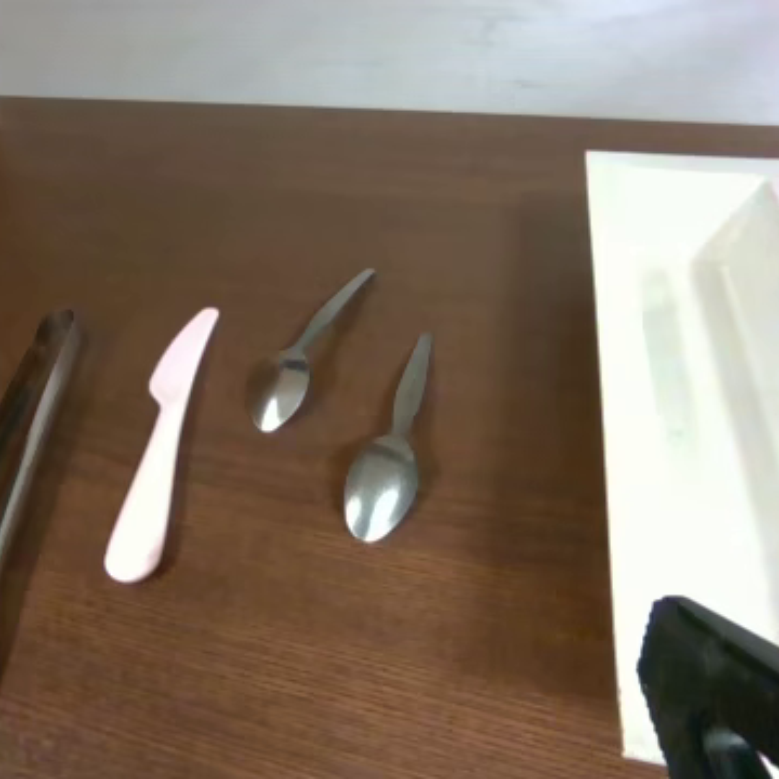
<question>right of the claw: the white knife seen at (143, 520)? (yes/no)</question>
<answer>No</answer>
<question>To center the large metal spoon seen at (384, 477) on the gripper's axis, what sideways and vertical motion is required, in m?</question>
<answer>Right 0.027 metres; down 0.079 metres</answer>
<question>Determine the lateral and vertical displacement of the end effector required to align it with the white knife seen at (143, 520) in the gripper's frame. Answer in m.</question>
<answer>Left 0.068 metres; down 0.097 metres</answer>
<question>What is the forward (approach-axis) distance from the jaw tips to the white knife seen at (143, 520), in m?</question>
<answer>0.158 metres</answer>
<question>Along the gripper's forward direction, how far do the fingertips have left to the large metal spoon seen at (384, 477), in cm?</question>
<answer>16.1 centimetres</answer>
